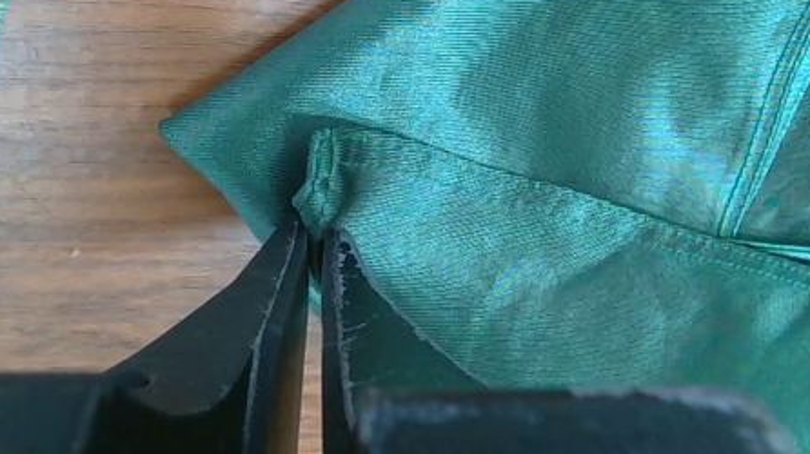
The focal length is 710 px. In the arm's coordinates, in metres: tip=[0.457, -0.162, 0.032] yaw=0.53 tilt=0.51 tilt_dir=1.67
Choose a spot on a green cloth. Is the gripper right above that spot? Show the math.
Green cloth: pixel (611, 133)
Spot straight below the gripper: (309, 225)
Offset right in the picture ~ 0.078 m
Offset up in the picture ~ 0.011 m
Picture right, in the arm's axes = (cos(yaw), sin(yaw)) = (cos(0.53), sin(0.53)) = (0.863, 0.506)
Picture up, in the arm's axes = (-sin(yaw), cos(yaw)) = (-0.506, 0.863)
Move = offset right * picture right + offset up * picture up = 0.078 * (0.863, 0.506) + 0.011 * (-0.506, 0.863) = (0.062, 0.049) m
Target = tip + move = (0.457, -0.162) + (0.062, 0.049) = (0.519, -0.113) m
Length of the move = sqrt(0.062**2 + 0.049**2) = 0.079 m
Lined up (within 0.02 m)? 0.079 >= 0.02, so no
